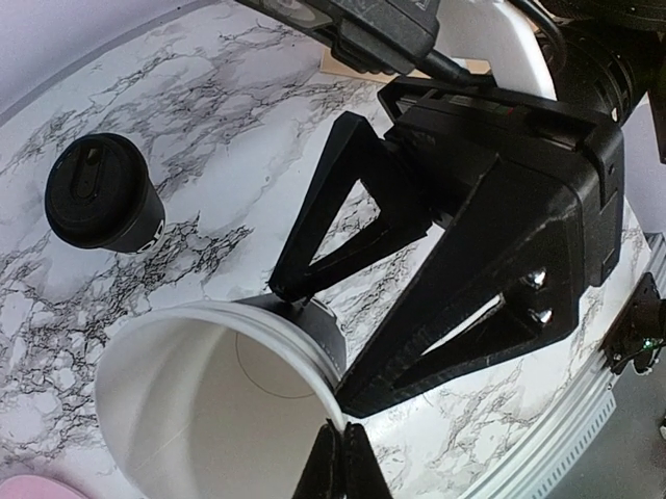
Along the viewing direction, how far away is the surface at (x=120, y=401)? About 10 cm.
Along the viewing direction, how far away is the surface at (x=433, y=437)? About 34 cm.
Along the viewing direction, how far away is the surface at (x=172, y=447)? About 11 cm.
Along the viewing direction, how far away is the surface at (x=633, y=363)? About 42 cm.
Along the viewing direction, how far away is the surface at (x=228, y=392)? About 14 cm.
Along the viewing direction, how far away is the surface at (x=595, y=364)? About 40 cm.
